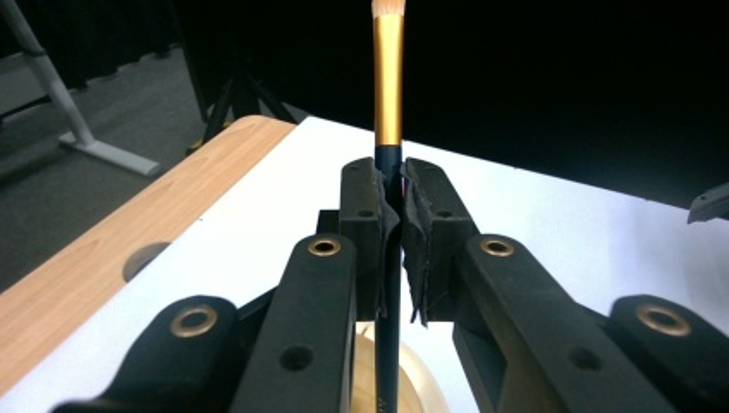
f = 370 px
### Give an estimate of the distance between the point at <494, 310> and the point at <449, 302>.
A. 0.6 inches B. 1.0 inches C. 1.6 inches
B. 1.0 inches

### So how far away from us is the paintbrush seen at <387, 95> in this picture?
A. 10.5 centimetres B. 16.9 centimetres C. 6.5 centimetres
A. 10.5 centimetres

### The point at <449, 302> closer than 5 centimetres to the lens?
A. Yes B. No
B. No

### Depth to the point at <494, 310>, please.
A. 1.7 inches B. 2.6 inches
B. 2.6 inches

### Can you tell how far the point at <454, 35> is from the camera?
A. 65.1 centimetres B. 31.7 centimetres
A. 65.1 centimetres

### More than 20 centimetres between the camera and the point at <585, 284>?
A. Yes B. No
A. Yes

